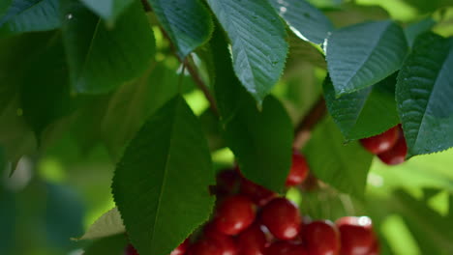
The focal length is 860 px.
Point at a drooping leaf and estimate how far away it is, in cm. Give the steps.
Pixel: (252, 126)
Edges: (213, 37), (281, 187)
Size in pixels = √((281 − 213)² + (187 − 37)²) = 165 px
Actual size ≈ 8.3 cm
Depth = focal length × actual size / size in pixels = 860 × 8.3 / 165 = 43.3 cm
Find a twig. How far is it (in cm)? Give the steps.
Pixel: (309, 124)
Edges: (294, 148), (323, 98)
Size in pixels = √((323 − 294)² + (148 − 98)²) = 58 px
Actual size ≈ 3.7 cm
Depth = focal length × actual size / size in pixels = 860 × 3.7 / 58 = 54.9 cm
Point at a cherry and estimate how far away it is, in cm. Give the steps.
Pixel: (234, 214)
Edges: (217, 229), (250, 200)
Size in pixels = √((250 − 217)² + (229 − 200)²) = 44 px
Actual size ≈ 2.4 cm
Depth = focal length × actual size / size in pixels = 860 × 2.4 / 44 = 46.9 cm
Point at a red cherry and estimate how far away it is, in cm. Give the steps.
Pixel: (282, 218)
Edges: (269, 202), (294, 237)
Size in pixels = √((294 − 269)² + (237 − 202)²) = 43 px
Actual size ≈ 2.3 cm
Depth = focal length × actual size / size in pixels = 860 × 2.3 / 43 = 46.0 cm
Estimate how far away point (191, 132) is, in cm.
41.2
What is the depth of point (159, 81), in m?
0.53
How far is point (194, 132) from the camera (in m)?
0.41
